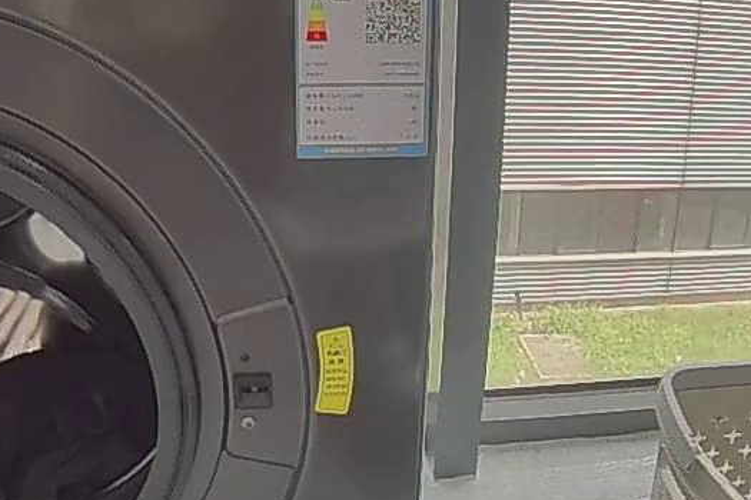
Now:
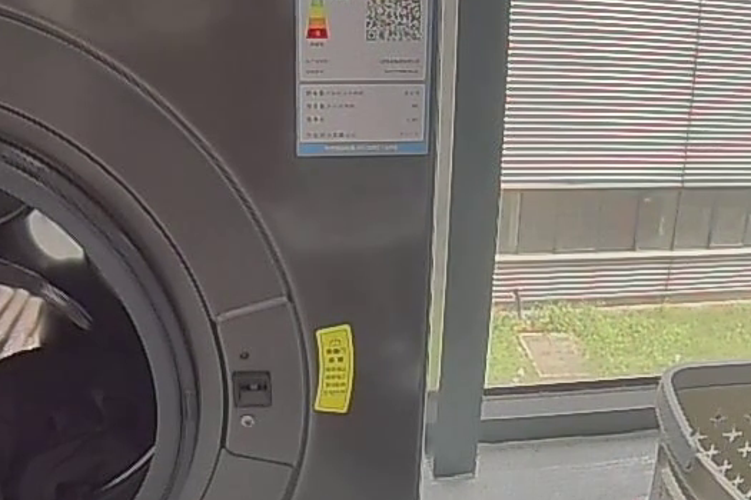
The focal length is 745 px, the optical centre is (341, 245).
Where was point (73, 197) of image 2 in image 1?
[74, 200]
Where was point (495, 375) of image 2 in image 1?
[496, 376]
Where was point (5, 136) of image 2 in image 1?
[7, 139]
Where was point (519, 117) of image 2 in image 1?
[519, 119]
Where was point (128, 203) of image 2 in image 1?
[128, 205]
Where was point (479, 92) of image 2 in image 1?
[479, 94]
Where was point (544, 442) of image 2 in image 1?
[545, 443]
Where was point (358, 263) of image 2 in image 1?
[358, 265]
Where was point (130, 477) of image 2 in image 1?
[131, 480]
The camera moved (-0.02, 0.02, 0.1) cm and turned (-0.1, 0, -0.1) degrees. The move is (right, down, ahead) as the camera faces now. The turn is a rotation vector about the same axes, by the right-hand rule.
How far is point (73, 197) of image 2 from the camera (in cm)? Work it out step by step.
Same point in image 1: (74, 200)
Lens distortion: too large to triangulate
Depth ~ 37.6 cm
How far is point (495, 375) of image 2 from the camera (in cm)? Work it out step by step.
Same point in image 1: (496, 376)
Lens distortion: small
Without the rotation = (496, 376) rotated by (0.1, 0, 0.1) degrees = (496, 375)
Parallax in x = 496 - 495 = 1 px, too small to triangulate
Depth ~ 117.4 cm
